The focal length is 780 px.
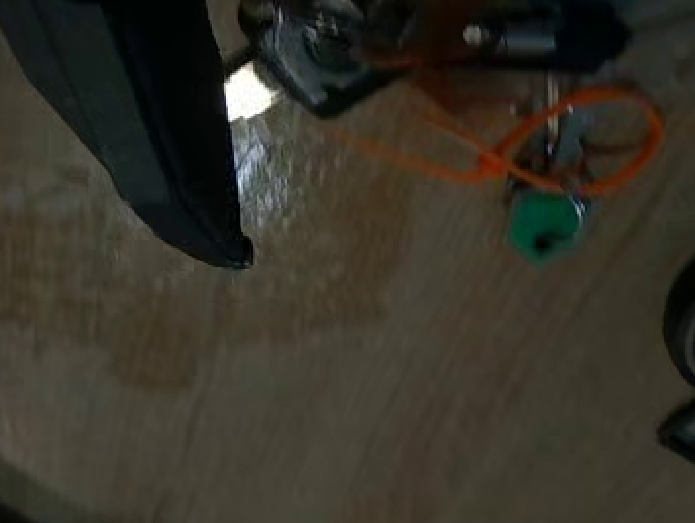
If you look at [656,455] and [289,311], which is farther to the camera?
[656,455]

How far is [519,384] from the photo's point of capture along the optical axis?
238mm

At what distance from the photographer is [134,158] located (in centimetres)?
8.0

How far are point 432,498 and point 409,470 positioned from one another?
20 millimetres

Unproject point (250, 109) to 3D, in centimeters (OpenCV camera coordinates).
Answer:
(-2.0, -3.2, 17.5)

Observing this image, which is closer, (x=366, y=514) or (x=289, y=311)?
(x=289, y=311)

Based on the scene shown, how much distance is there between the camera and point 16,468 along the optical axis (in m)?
0.247

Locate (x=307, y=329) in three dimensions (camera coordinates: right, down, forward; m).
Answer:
(-0.011, 0.019, 0.218)

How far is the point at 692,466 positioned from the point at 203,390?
17.8 centimetres

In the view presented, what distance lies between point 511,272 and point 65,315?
0.385 ft

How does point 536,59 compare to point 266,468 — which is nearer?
point 536,59

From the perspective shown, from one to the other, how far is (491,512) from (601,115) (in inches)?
6.45

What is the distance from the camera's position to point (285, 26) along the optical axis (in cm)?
14.7

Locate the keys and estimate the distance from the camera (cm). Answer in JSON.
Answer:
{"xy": [434, 30], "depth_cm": 13.8}

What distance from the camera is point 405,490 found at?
0.270 m

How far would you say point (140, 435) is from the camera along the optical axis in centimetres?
24.1

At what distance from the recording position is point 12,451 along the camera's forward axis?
0.791 ft

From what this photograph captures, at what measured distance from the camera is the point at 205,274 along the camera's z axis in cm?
20.4
